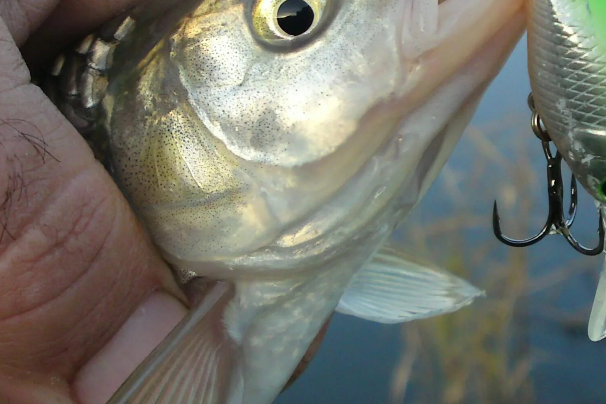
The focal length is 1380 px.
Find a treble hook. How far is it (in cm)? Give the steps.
Location: (555, 198)
Opposite edges: (532, 94), (578, 253)
Apparent size = √((578 - 532)² + (253 - 94)²) = 166 px
Actual size ≈ 1.9 cm
Depth = focal length × actual size / apparent size = 1380 × 1.9 / 166 = 15.8 cm
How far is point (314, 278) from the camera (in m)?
0.168
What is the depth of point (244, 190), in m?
0.161
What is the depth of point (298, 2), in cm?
15.7
